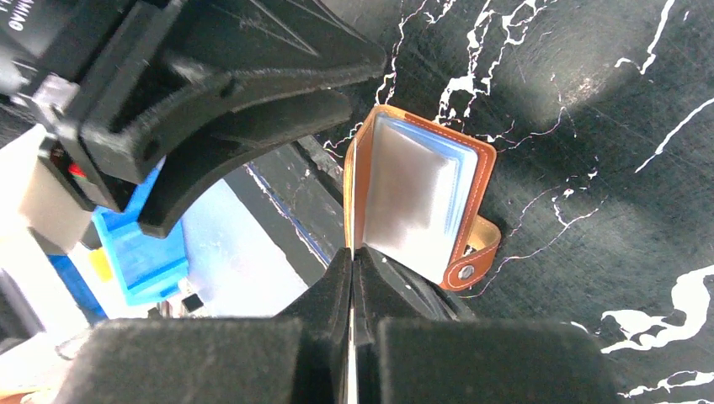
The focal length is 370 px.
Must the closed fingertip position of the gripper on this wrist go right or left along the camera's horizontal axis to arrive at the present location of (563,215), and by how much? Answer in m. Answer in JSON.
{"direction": "right", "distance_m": 0.102}

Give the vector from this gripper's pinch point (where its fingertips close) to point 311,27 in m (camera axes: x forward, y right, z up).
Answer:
(0.000, -0.017, 0.092)

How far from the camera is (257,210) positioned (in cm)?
38.6

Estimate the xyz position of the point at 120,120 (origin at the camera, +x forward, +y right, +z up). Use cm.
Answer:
(9.6, -6.3, 2.3)

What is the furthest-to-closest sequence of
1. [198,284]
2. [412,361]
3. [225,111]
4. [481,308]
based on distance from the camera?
[198,284], [481,308], [225,111], [412,361]

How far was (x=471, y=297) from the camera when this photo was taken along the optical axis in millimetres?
235

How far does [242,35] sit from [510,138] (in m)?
0.13

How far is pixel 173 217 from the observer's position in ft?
0.53

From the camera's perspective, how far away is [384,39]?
0.20 m

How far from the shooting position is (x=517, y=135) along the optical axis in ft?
0.58

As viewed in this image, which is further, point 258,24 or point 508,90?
point 508,90

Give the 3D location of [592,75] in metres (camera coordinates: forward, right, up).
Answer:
(0.147, 0.095, 0.053)

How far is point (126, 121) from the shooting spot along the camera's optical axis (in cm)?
9.8

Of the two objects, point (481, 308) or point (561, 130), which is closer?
point (561, 130)

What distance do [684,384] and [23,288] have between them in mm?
260

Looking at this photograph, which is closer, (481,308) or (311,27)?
(311,27)

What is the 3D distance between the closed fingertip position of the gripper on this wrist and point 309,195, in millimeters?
177

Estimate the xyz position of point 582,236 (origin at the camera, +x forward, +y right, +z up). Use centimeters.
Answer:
(17.3, 10.8, -1.5)

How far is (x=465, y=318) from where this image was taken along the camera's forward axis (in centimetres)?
24.7

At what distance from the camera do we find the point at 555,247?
0.18m

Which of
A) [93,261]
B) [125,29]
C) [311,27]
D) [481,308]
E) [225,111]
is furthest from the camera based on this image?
[93,261]

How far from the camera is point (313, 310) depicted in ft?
0.27

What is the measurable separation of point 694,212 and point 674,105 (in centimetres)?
4.3

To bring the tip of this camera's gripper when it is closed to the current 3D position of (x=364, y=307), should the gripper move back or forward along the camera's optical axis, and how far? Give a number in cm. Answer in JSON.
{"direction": "back", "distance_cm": 6.5}

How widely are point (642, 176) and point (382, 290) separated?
0.415 ft

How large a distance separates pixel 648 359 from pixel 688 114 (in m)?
0.12

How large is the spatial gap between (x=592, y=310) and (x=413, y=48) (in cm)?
16.4
